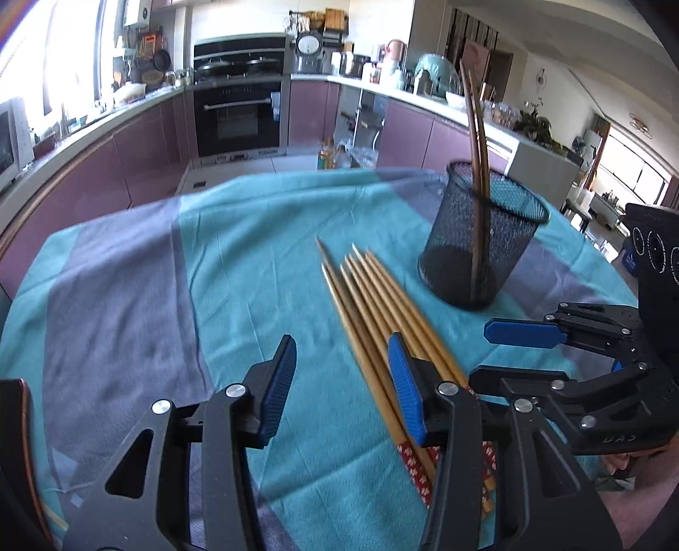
Input: Who is nearer to the camera, the spot at (223, 160) or the spot at (179, 363)?
Output: the spot at (179, 363)
Input: Between the spot at (175, 80) and the spot at (305, 137), how far is it?
Output: 1.44 m
Input: How far does the camera sit from the spot at (175, 80)?
Output: 1.49 m
Input: How far from the spot at (320, 104) is the spot at (290, 452)?
Output: 2.46 m
